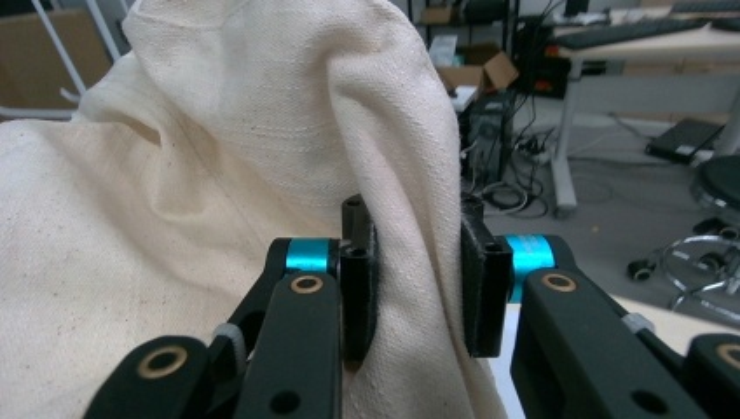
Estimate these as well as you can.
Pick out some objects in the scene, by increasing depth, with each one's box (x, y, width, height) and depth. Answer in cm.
1. black keyboard: [555, 19, 152, 32], 112.1 cm
2. black office stool: [628, 155, 112, 168], 115.1 cm
3. office desk: [550, 24, 190, 192], 143.7 cm
4. black computer tower: [461, 91, 54, 96], 164.5 cm
5. black flat box: [646, 119, 78, 45], 177.4 cm
6. cardboard box: [436, 44, 82, 50], 233.0 cm

